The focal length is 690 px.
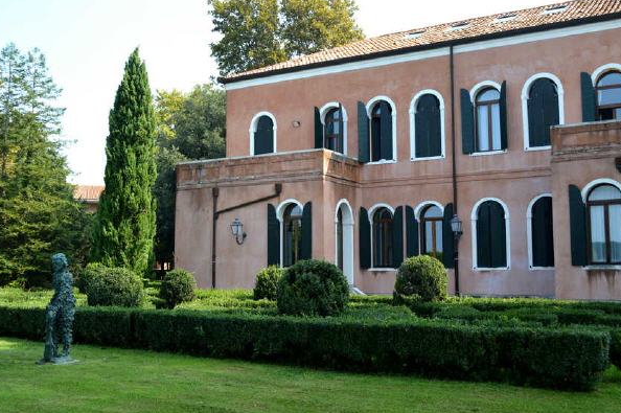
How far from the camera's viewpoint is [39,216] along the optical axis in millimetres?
31910

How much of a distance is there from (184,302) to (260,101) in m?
11.0

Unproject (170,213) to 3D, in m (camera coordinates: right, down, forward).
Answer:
(-7.47, 0.39, 37.13)

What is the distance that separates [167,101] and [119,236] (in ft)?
73.3

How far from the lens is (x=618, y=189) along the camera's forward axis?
1919 centimetres

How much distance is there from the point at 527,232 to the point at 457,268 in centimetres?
253

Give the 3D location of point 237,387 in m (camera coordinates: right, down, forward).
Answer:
(-0.96, 2.39, 9.17)

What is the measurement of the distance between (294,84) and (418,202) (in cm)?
706

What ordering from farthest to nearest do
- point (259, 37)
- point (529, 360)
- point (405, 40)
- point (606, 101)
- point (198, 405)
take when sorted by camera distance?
point (259, 37) > point (405, 40) > point (606, 101) > point (529, 360) > point (198, 405)

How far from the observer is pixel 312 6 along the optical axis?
3837 centimetres

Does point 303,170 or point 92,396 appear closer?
point 92,396

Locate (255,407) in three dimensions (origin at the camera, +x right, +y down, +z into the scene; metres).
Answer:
(-0.62, 2.27, 7.86)

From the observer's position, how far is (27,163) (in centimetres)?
3243

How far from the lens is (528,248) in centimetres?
2210

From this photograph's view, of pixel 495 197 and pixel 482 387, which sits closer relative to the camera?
pixel 482 387

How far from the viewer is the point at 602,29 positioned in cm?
2165

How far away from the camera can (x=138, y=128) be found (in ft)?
89.2

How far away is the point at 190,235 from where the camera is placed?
25.5 meters

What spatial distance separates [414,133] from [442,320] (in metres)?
14.3

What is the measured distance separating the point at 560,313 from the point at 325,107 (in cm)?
1455

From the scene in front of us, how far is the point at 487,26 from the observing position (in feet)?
81.4

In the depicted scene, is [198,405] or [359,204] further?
[359,204]

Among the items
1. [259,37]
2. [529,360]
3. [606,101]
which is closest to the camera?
[529,360]
